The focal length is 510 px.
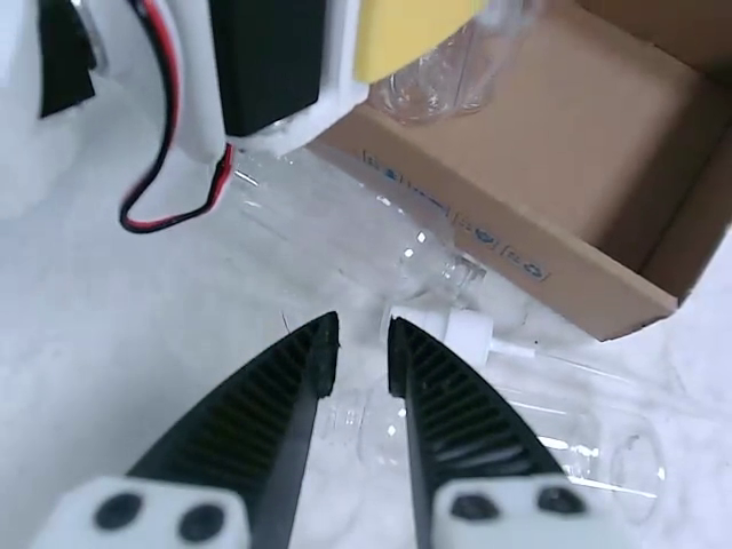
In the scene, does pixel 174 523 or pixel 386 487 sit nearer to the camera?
pixel 174 523

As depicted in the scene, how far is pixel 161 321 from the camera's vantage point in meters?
0.21

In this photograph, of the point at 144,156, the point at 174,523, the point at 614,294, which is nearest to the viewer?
the point at 174,523

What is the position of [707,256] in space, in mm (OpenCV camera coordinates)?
(107, -6, 168)

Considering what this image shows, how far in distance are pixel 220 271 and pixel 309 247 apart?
0.04 meters

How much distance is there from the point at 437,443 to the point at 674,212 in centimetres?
19.2

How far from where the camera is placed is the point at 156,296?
0.22 metres

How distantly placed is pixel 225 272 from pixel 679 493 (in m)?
0.20

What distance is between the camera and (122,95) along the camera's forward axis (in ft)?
0.82

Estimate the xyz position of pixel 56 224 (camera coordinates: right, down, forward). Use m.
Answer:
(-0.140, -0.022, 0.227)

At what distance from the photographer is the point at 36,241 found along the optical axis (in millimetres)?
224

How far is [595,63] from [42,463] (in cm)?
29.9

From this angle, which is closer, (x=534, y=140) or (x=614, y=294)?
(x=614, y=294)

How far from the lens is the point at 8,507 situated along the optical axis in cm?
19.1

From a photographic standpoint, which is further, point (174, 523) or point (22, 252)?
point (22, 252)

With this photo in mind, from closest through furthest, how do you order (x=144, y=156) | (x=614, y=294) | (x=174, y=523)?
(x=174, y=523), (x=614, y=294), (x=144, y=156)

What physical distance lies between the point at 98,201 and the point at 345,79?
179mm

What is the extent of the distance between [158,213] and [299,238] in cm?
6.4

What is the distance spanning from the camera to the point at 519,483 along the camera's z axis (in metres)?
0.08

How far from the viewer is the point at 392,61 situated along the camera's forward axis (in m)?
0.10

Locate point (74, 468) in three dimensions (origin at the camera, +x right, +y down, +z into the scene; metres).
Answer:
(-0.114, 0.073, 0.196)

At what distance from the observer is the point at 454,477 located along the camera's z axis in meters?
0.08

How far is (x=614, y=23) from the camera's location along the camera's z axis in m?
0.26
